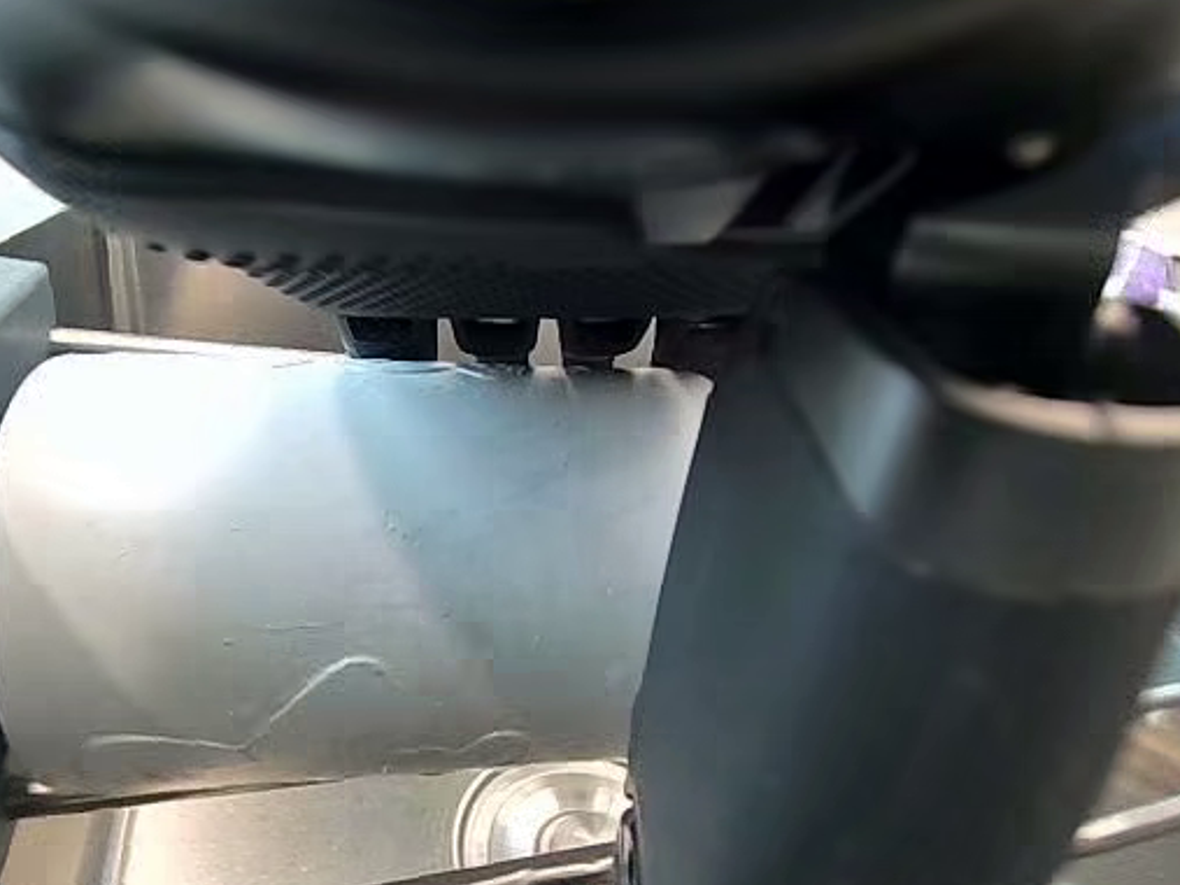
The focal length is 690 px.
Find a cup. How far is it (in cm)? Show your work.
Pixel: (333, 546)
Edges: (338, 779), (345, 359)
Apparent size = √((345 - 338)² + (779 - 359)²) = 420 px
True size ≈ 5.4 cm
Distance from the camera = focal length · true size / apparent size = 690 · 5.4 / 420 = 8.9 cm
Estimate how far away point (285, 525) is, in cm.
8.2
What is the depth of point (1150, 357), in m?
0.044
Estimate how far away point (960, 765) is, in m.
0.048
